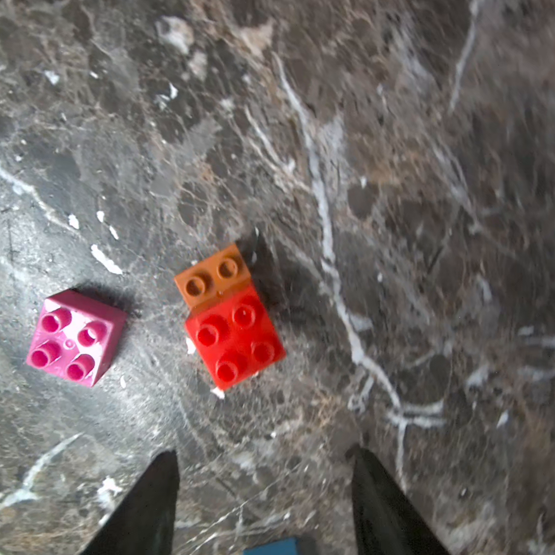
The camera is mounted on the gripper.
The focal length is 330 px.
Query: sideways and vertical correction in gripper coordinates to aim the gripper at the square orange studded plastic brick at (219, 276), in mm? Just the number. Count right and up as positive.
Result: (-18, 24)
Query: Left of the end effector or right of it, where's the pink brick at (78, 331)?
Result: left
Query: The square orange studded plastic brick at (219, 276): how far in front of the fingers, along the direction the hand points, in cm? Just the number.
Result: 6.8
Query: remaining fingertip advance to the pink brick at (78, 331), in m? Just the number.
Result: 0.061
